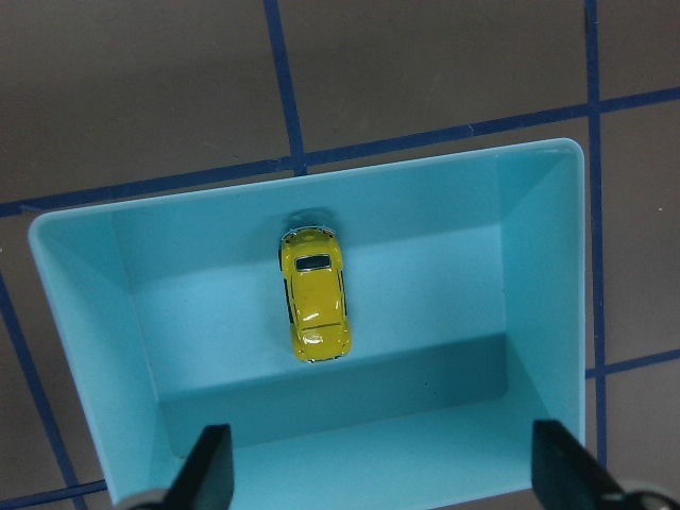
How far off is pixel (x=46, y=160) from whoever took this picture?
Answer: approximately 35.2 centimetres
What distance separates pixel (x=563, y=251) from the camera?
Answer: approximately 32.6 centimetres
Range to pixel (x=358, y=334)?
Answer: approximately 41.0 centimetres
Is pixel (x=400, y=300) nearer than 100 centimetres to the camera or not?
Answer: yes
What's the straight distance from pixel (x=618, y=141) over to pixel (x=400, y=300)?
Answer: approximately 22.0 centimetres
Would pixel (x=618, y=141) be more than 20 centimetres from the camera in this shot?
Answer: yes
